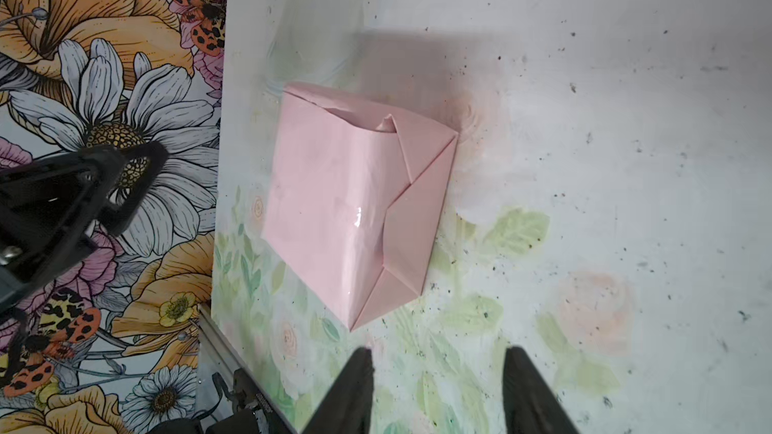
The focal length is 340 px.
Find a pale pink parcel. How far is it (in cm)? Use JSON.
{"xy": [362, 161], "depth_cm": 21.0}
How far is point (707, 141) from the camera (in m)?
0.169
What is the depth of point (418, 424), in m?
0.294
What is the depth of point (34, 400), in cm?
52.7
